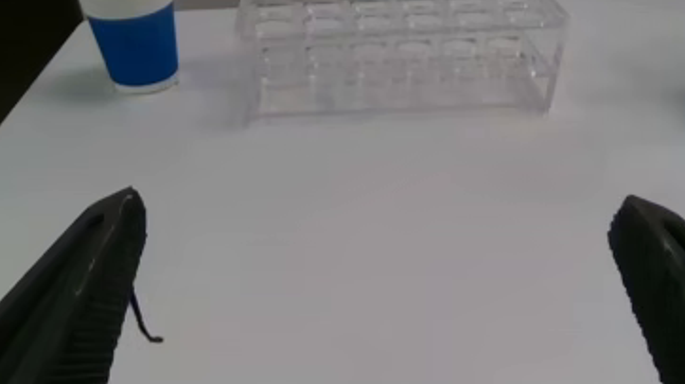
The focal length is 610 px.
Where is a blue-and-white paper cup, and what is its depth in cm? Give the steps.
Pixel: (131, 10)
Opposite edges: (90, 29), (174, 23)
Size in pixels = √((174 - 90)² + (29 - 23)²) = 84 px
Real size ≈ 6.6 cm
Distance from the camera = focal length · real size / size in pixels = 610 · 6.6 / 84 = 47.9 cm
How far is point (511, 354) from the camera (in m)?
0.300
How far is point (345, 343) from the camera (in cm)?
31.0
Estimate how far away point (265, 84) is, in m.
0.471
